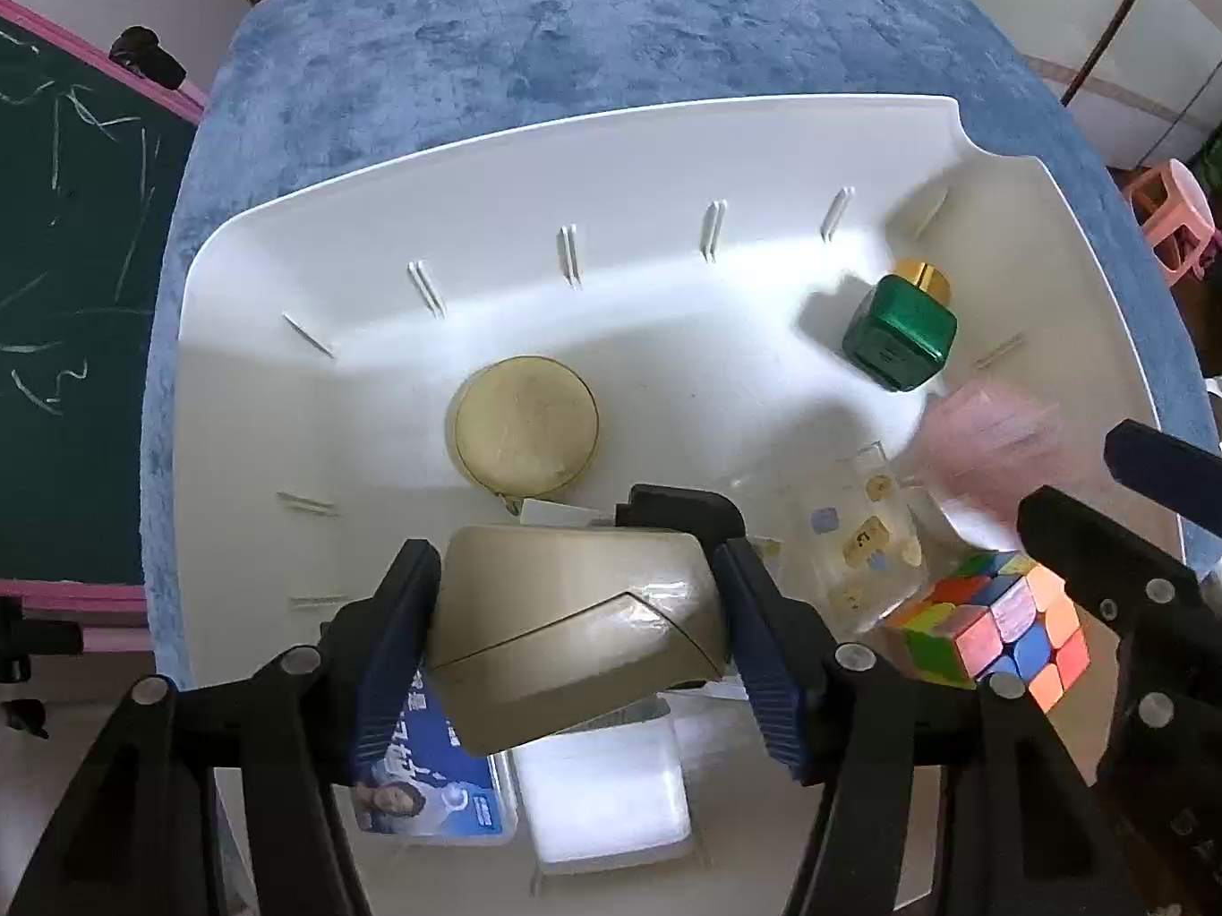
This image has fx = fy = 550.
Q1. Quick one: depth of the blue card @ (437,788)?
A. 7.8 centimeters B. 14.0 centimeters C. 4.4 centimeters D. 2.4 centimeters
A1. B.

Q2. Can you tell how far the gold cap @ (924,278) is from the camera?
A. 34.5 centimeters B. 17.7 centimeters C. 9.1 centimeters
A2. B.

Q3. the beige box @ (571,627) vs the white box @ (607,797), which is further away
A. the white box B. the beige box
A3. A.

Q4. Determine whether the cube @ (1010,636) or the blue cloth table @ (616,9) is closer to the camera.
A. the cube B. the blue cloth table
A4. A.

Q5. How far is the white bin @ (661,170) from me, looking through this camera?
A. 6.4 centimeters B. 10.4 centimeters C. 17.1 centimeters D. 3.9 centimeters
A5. C.

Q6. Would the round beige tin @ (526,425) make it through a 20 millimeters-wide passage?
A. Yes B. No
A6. B.

